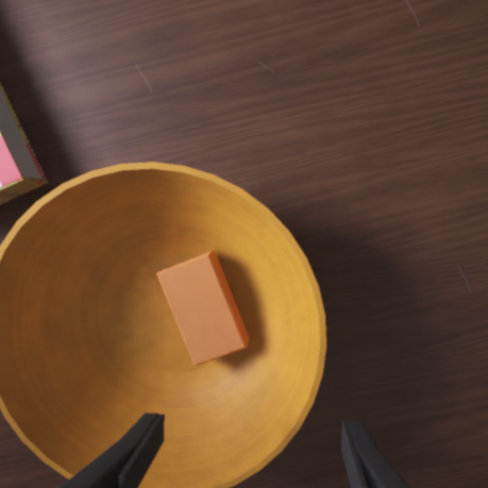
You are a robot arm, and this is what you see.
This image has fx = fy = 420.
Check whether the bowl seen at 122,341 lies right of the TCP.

No.

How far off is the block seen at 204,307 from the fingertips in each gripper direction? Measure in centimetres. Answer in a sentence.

The fingertips need to go 3.1 cm to the left, 3.6 cm up and 6.7 cm forward.

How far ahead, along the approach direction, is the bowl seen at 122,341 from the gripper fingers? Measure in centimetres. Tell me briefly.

8.9 cm ahead.

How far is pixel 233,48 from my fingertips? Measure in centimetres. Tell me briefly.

Something like 20.3 cm.

